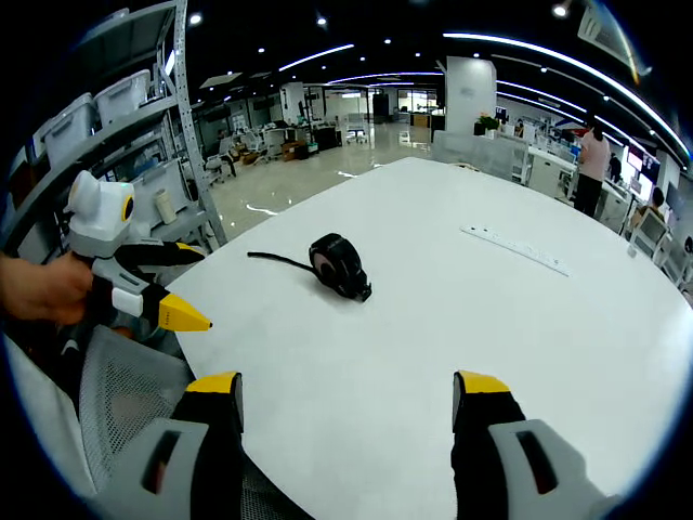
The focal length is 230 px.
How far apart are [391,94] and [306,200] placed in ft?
21.063

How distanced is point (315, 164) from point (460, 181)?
3779mm

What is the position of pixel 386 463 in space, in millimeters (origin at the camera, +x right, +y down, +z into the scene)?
(36, 201, 170)

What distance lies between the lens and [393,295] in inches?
13.92

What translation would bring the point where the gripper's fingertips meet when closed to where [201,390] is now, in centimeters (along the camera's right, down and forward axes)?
(-7.5, -0.3, -4.5)

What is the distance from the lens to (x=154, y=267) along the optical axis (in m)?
0.205

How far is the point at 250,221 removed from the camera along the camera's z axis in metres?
2.400

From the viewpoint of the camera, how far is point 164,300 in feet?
0.486

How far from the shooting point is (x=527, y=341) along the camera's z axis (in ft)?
0.827

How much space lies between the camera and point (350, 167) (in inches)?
142.99

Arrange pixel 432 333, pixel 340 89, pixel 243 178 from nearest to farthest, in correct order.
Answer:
pixel 432 333 < pixel 243 178 < pixel 340 89

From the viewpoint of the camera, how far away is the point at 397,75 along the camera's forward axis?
4502 millimetres

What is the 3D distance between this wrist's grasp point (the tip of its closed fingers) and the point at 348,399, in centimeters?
14.0

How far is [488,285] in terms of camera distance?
1.139 ft

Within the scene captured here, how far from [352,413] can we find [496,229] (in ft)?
1.700

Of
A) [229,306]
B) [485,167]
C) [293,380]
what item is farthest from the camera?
[485,167]

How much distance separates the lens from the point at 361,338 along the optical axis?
297 mm

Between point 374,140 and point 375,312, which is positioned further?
point 374,140

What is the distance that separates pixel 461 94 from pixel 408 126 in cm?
180.4

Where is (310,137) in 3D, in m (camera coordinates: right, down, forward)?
(-0.915, -2.966, 4.577)

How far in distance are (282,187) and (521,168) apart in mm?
3243

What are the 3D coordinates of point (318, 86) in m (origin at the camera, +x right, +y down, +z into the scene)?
(-0.863, -4.954, 4.803)

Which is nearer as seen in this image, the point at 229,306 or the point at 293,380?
the point at 293,380

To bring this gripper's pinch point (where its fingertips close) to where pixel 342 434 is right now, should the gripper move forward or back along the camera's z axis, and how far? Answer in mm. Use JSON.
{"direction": "forward", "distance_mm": 74}

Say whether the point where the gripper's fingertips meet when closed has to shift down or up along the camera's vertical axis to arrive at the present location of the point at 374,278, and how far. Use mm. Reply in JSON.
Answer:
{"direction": "up", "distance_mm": 42}

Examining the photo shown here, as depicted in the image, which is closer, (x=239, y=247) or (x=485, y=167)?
(x=239, y=247)

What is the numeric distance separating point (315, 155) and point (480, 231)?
4838 mm
